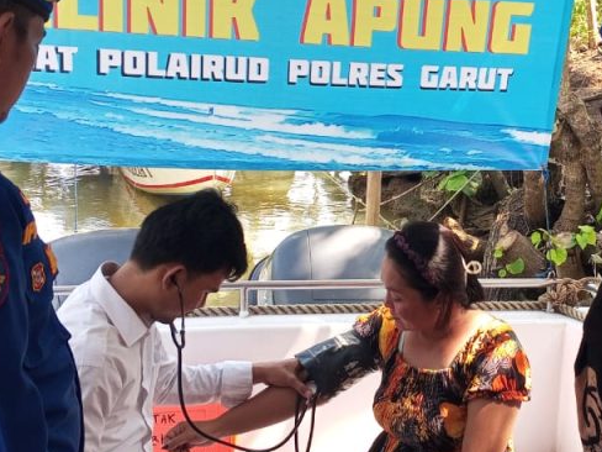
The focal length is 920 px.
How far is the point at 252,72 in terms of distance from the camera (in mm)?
3406

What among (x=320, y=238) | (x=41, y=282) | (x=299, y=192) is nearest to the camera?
(x=41, y=282)

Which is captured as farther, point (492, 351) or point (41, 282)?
point (492, 351)

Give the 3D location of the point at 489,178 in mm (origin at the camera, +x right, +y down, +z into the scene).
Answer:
(2094, -528, 10096)

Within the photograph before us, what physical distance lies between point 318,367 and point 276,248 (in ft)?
5.04

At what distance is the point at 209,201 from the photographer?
2.18 meters

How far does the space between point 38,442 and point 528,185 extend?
752cm

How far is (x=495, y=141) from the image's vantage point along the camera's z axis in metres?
3.58

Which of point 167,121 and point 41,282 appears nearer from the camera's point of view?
point 41,282

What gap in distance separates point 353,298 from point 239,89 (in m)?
0.94

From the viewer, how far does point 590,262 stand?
7.63 meters

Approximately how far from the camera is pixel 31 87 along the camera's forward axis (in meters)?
3.36

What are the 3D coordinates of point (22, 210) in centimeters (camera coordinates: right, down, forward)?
(-40, -2, 142)

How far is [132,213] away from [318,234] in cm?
1077

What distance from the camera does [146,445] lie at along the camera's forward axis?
2323 mm

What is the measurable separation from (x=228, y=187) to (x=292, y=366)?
11166mm

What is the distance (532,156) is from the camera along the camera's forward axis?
3.64 metres

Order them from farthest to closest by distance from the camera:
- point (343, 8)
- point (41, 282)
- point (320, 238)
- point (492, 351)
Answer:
point (320, 238) > point (343, 8) > point (492, 351) > point (41, 282)

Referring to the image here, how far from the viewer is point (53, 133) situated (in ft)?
11.3

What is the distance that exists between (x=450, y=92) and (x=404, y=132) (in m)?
0.24

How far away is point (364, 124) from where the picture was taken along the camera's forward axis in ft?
11.4

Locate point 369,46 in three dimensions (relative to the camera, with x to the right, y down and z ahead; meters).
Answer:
(0.25, -0.67, 3.40)

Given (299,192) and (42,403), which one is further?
(299,192)
